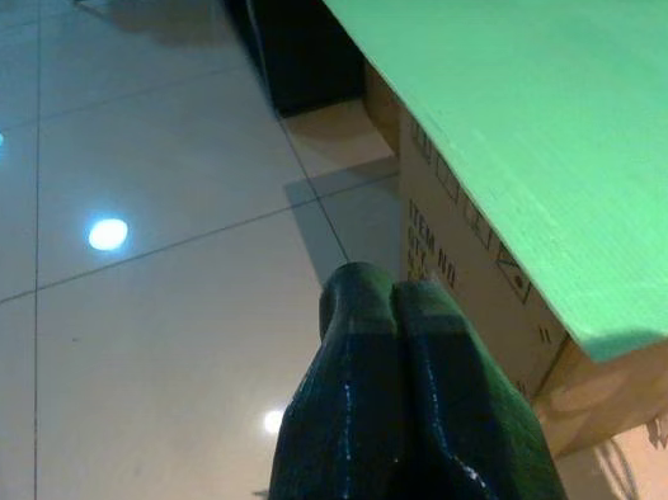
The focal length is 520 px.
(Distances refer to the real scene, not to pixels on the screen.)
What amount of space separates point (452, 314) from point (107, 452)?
823mm

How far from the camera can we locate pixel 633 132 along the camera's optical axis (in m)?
0.271

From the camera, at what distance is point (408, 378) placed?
6.6 cm

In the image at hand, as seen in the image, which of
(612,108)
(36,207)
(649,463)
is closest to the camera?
(612,108)

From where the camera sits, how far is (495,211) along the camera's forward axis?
0.795 feet

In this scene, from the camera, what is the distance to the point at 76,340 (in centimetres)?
87.3

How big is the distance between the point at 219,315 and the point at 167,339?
0.092 meters

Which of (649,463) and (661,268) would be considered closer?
(661,268)

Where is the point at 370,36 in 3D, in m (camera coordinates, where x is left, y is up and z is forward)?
(-0.025, 0.147, 0.354)

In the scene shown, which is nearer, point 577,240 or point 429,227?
point 577,240

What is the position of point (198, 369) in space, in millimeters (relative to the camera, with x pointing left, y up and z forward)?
(214, -191, 827)

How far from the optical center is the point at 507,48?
33.2 cm

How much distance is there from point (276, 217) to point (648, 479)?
0.737m

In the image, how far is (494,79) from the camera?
1.021 ft

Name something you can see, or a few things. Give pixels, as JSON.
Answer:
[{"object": "cardboard box", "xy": [473, 274]}]

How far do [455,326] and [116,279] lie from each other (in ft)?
3.157

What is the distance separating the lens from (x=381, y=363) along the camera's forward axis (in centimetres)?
6.6

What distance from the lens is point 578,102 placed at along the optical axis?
0.955 feet
